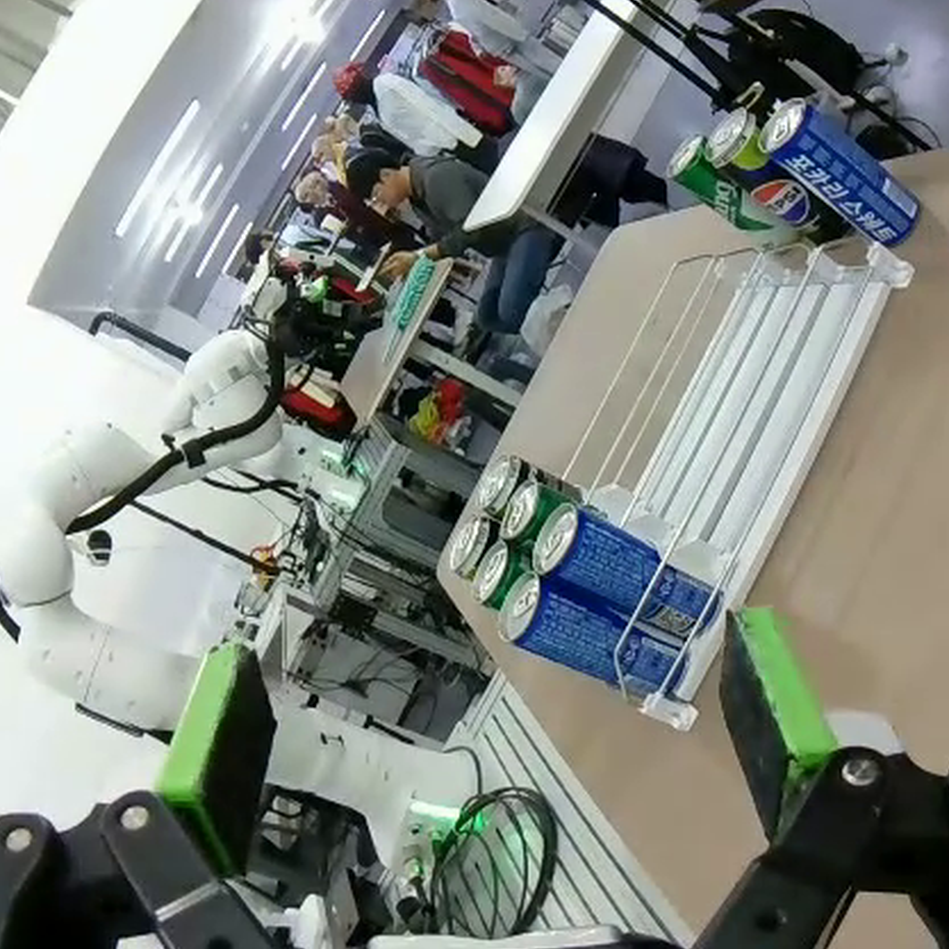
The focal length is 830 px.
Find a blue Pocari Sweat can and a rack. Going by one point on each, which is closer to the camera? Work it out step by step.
Blue Pocari Sweat can: at (551, 624), depth: about 53.7 cm
Rack: at (713, 447), depth: about 69.7 cm
Compare the depths: 53.7 < 69.7
Answer: blue Pocari Sweat can
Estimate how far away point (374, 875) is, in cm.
115.5
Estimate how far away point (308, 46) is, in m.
4.580
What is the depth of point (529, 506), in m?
0.628
